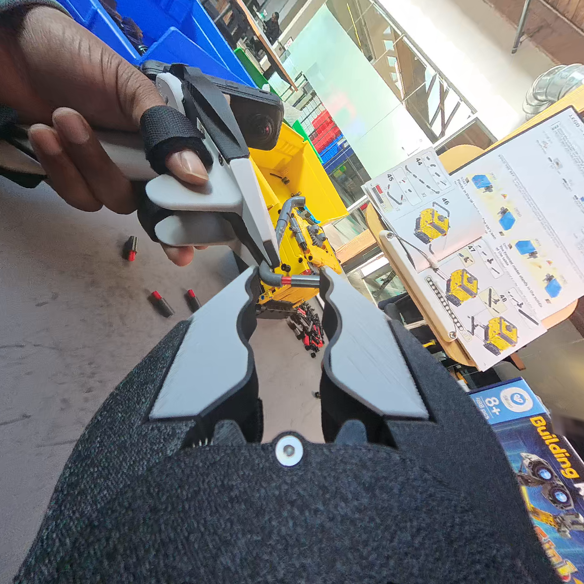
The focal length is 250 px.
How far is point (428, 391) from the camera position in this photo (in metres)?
0.068

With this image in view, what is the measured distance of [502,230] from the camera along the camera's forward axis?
1.354ft

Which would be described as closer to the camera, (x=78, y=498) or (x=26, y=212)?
(x=78, y=498)

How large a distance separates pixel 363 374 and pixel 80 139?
6.86 inches

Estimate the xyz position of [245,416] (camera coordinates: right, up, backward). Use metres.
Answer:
(-0.014, -0.038, -0.075)

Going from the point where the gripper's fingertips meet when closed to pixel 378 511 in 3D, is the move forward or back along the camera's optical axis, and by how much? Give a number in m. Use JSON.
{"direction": "back", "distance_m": 0.109}

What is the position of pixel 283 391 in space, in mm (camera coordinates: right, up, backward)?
(-10, -109, -271)

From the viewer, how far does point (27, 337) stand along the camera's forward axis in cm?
13.5

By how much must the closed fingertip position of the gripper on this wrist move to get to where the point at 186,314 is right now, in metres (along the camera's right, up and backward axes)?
(-0.096, -0.035, -0.071)

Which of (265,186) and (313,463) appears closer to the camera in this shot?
(313,463)

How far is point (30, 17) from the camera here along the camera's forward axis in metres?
0.117

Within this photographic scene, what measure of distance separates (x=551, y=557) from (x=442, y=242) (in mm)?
515

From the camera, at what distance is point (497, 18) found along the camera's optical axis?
318.7 cm

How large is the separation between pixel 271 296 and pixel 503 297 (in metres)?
0.395

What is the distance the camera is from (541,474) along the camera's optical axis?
0.416m

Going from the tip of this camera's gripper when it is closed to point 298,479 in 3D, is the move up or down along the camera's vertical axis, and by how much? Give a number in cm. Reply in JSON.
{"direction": "down", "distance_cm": 5.1}

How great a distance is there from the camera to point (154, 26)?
17.89 inches

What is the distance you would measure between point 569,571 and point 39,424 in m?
0.684

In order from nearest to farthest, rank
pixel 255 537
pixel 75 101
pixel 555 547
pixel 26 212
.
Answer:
1. pixel 255 537
2. pixel 75 101
3. pixel 26 212
4. pixel 555 547

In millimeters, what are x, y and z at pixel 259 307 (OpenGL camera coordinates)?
(-37, -18, -279)

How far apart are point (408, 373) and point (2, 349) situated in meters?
0.190

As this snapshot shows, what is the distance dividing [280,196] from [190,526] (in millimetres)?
593

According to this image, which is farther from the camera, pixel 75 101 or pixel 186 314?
pixel 186 314

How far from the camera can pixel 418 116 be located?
385.9cm

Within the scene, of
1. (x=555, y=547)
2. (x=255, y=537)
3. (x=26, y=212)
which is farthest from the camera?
(x=555, y=547)

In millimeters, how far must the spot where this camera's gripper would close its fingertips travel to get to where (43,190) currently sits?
194

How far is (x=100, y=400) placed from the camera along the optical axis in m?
0.145
